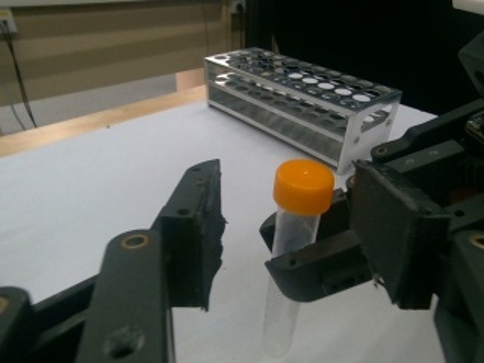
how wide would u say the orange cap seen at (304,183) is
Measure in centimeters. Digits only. 2.0
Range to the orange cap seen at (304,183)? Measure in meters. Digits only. 0.113
